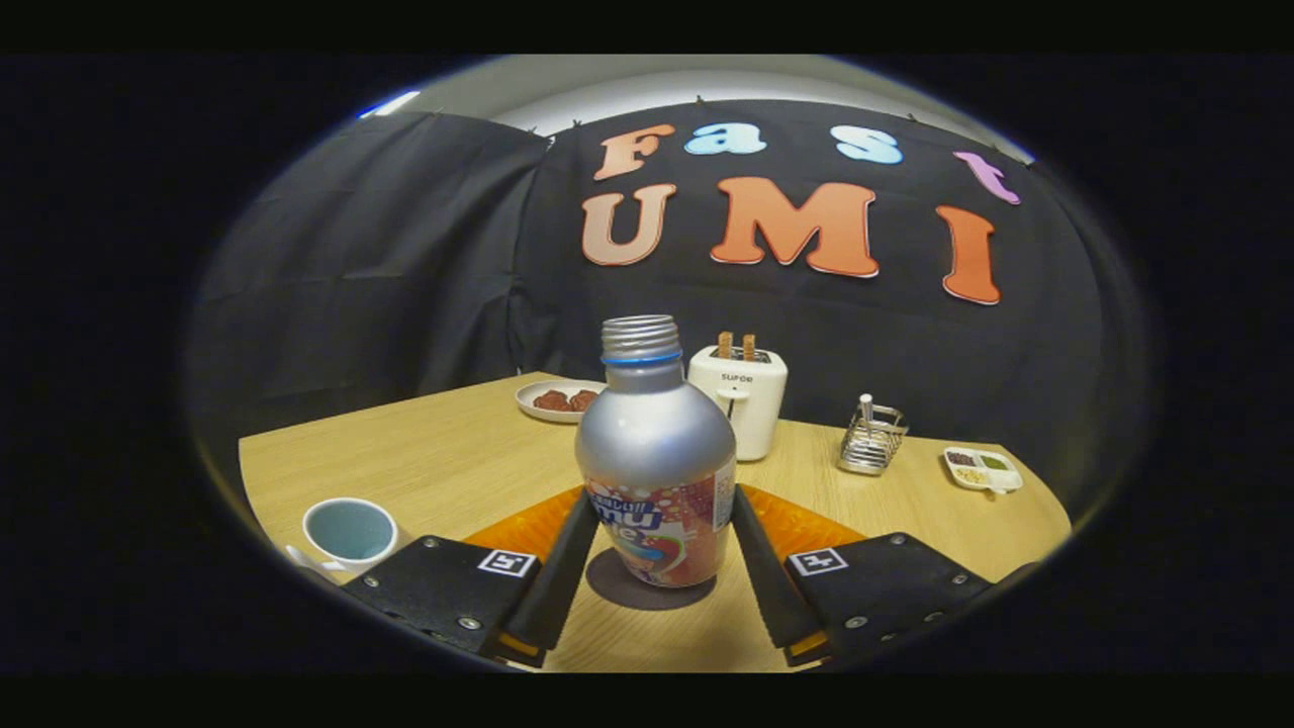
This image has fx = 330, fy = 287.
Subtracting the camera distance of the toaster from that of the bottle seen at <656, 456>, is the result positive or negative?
Negative
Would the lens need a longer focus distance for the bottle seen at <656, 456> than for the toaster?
No
